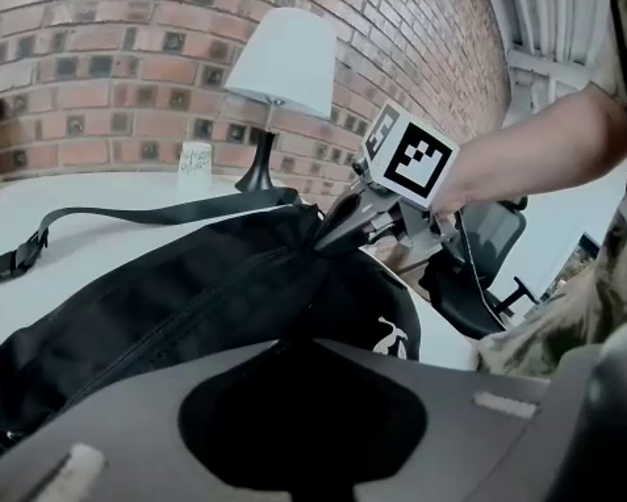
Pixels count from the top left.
Of the point at 128,243 and the point at 288,113, the one sitting further away is the point at 288,113.
The picture puts the point at 109,195 at a depth of 22.4 cm.
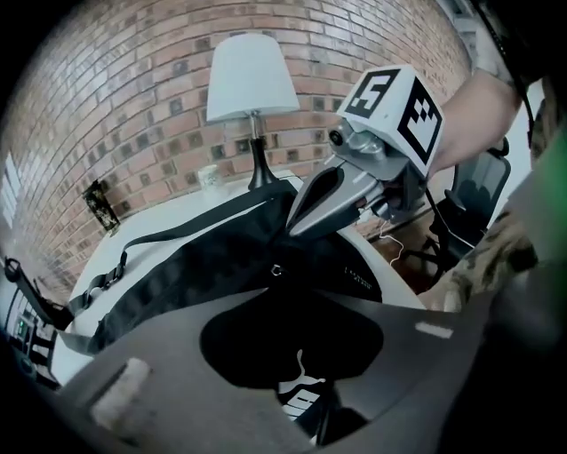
Of the point at 211,244 and the point at 396,155, the one sitting further away is the point at 211,244.
The picture puts the point at 355,122 at a depth of 8.8 cm.
